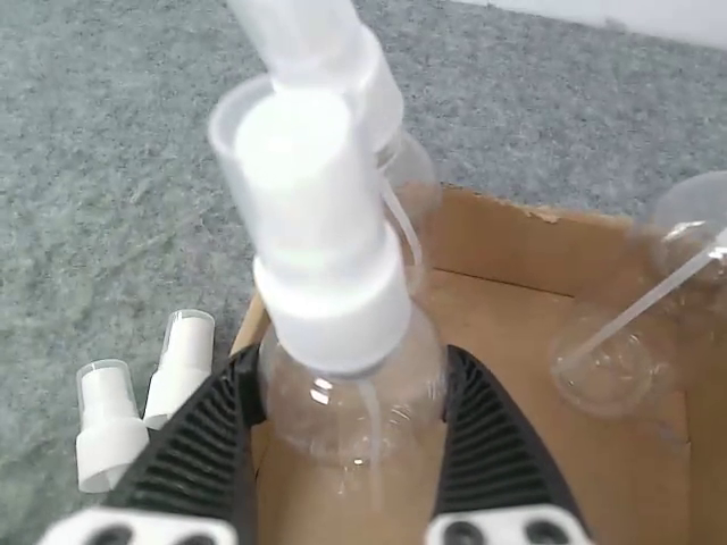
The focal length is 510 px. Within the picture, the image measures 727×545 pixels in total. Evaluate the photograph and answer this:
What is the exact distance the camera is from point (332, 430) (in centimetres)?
12.1

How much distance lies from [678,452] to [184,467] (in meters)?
0.21

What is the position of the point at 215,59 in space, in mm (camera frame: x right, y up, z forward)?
(-99, 134, 322)

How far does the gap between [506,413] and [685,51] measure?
353 millimetres

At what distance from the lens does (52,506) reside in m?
0.19

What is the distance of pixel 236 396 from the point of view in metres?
0.11

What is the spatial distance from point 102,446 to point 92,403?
0.76 inches

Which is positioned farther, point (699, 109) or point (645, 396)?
point (699, 109)

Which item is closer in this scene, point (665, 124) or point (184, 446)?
point (184, 446)

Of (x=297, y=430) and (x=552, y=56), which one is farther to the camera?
(x=552, y=56)

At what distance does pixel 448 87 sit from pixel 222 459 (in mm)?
302

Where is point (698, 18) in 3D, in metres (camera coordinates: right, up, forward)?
(0.218, 0.172, 0.343)

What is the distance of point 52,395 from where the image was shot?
0.710ft

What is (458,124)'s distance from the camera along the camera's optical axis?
1.068ft

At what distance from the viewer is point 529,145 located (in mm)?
317

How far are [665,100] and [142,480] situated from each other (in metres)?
0.36

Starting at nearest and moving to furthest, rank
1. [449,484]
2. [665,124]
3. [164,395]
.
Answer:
1. [449,484]
2. [164,395]
3. [665,124]

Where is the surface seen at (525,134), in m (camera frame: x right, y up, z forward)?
(0.095, 0.087, 0.322)

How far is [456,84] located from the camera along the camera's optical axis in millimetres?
342

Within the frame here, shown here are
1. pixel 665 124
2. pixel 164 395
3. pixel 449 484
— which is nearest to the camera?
pixel 449 484

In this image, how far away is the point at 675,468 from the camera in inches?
8.33

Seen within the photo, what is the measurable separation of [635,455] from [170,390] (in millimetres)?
191

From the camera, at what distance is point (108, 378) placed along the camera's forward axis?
193 mm
